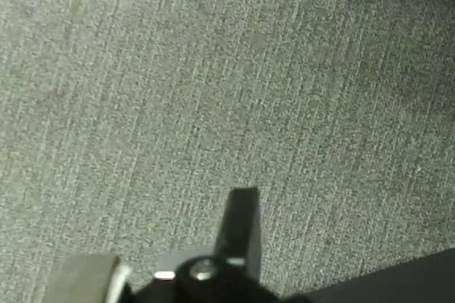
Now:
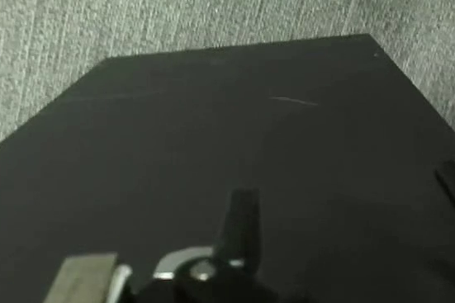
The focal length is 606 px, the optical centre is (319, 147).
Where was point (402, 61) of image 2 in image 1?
out of view
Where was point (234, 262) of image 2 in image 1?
on the gripper
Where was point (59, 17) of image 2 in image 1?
hidden
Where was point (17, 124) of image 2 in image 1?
out of view
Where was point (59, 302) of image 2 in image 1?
on the gripper
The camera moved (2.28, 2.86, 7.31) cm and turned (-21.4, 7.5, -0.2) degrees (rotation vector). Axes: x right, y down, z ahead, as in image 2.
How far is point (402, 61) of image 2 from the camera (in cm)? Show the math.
Match in image 1: out of view, so can't triangulate
Depth by eye ≈ 84.6 cm
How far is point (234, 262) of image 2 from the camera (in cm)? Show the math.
Match in image 1: it moves with the camera, so can't triangulate
Depth by eye ≈ 12.1 cm
